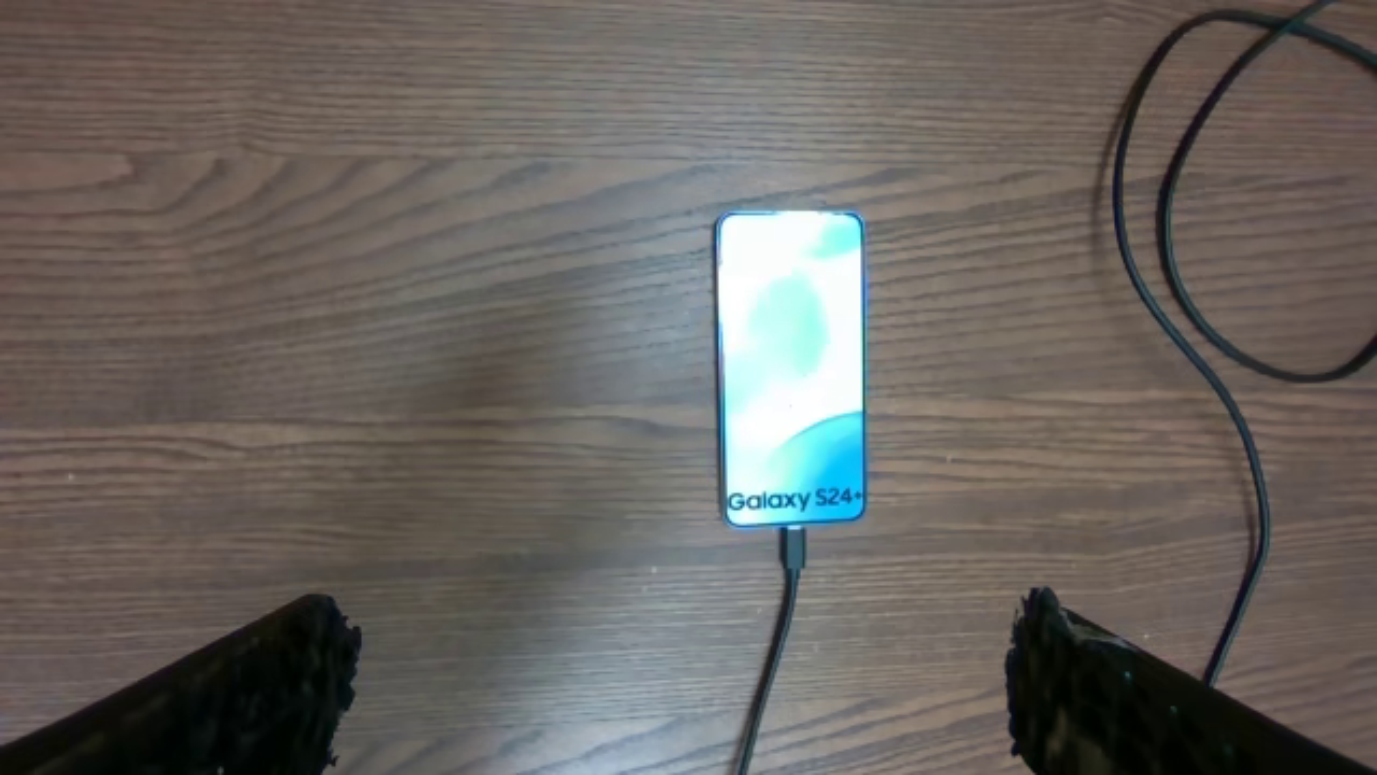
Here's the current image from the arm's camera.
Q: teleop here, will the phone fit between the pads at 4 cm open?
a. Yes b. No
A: b
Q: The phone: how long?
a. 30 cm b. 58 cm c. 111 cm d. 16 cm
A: d
